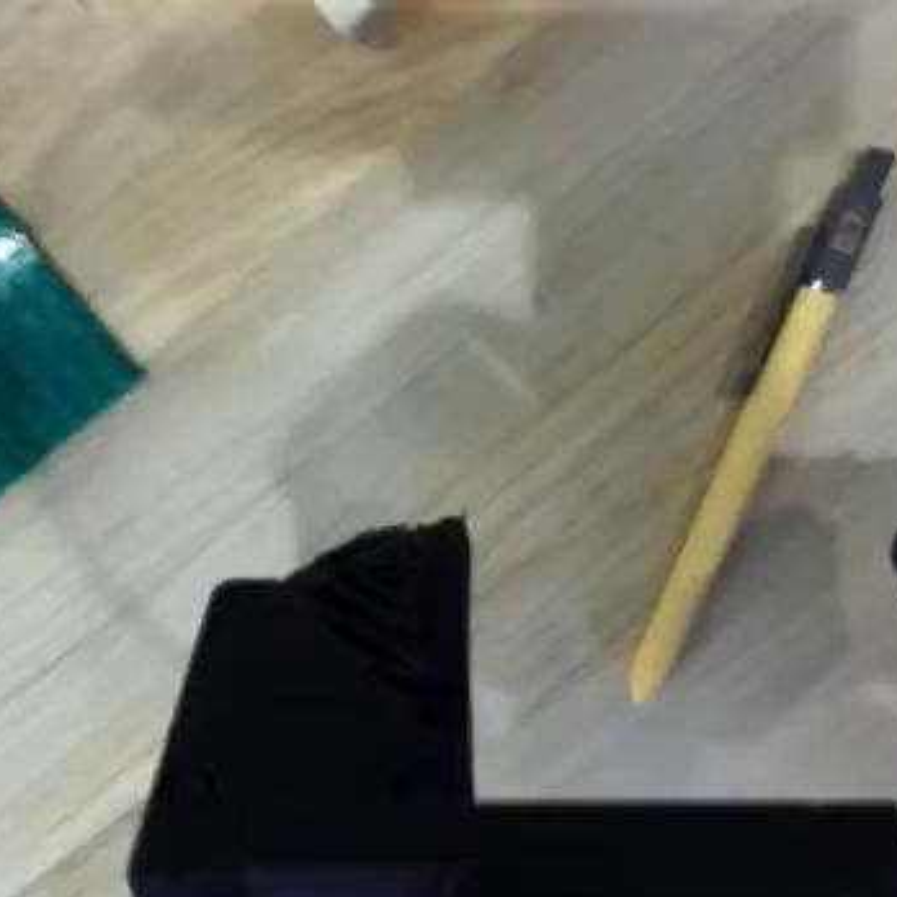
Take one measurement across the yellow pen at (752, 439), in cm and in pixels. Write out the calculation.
True span ≈ 14.4 cm
Edge pixels: (643, 700), (874, 151)
Span in the image = sqrt((874 - 643)^2 + (700 - 151)^2) = 596 px
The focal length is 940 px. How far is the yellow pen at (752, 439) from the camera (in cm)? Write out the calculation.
Distance = focal length * true span / span in the image = 940 * 14.4 / 596 = 22.7 cm
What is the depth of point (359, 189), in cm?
22.7
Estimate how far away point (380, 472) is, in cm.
24.2
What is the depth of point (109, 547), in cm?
25.0
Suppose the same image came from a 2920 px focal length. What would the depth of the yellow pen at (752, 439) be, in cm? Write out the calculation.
Distance = focal length * true span / span in the image = 2920 * 14.4 / 596 = 70.6 cm
